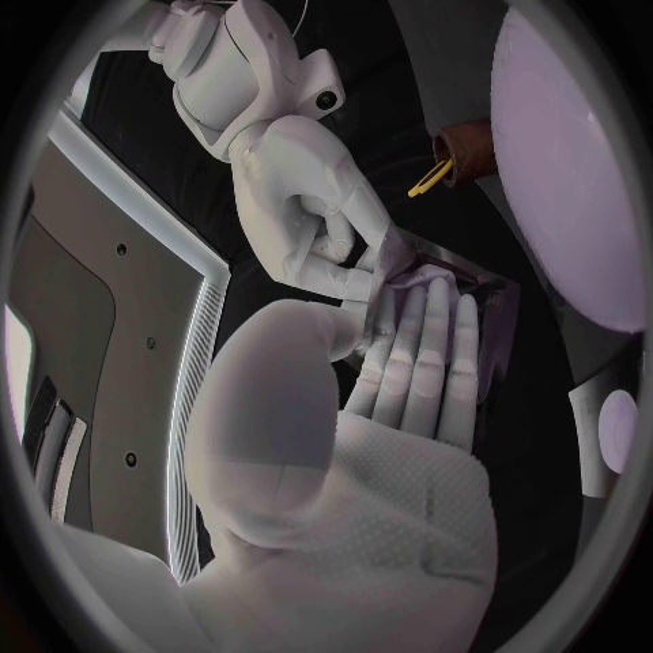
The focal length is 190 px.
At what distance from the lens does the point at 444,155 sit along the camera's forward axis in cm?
23.1

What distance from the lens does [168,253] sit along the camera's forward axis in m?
0.98

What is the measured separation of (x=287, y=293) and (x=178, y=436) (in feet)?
3.43

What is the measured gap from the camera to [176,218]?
102.7cm

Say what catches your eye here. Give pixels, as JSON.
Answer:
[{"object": "packet", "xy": [468, 291]}]

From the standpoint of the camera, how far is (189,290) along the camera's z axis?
1.10 meters

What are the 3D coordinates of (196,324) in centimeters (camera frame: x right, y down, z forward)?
(-93.8, -1.8, 111.3)

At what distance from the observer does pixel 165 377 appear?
34.80 inches

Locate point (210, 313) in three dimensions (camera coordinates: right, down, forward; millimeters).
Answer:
(-887, -84, 1213)

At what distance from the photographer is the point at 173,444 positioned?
2.753 ft

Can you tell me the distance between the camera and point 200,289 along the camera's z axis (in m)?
1.18

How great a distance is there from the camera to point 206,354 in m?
1.14
